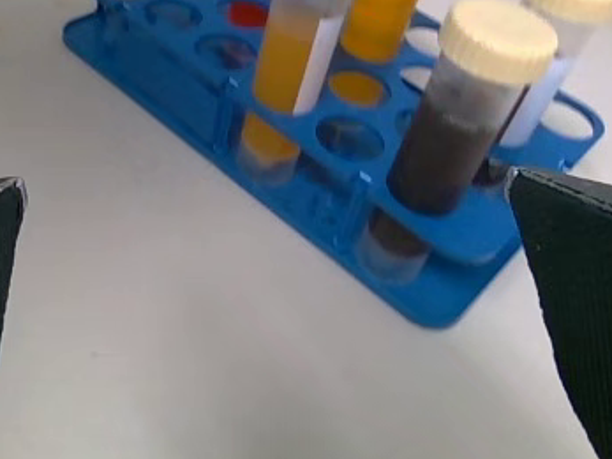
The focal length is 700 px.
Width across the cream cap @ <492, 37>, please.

0.033 metres

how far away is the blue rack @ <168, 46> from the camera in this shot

0.304 metres

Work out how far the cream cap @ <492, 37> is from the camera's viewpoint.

0.214 metres

